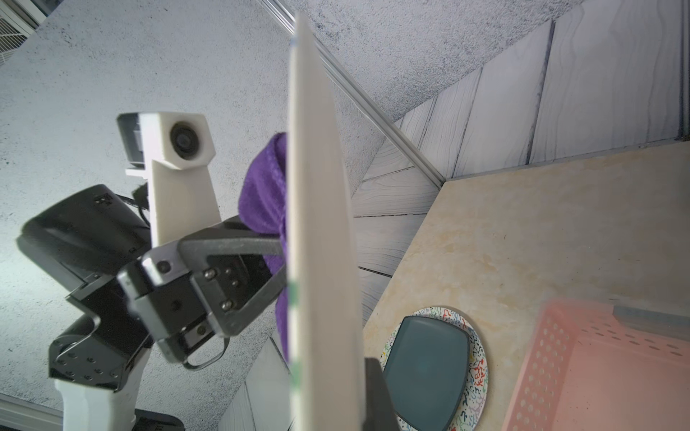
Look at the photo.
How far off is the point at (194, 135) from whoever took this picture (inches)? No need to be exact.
6 inches.

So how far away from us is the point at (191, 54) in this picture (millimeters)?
529 millimeters.

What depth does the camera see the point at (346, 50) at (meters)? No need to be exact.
0.60 meters.

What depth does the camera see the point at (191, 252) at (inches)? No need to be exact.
6 inches.

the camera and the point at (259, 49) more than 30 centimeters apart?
Yes.

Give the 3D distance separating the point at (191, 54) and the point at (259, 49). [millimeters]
148 millimeters.

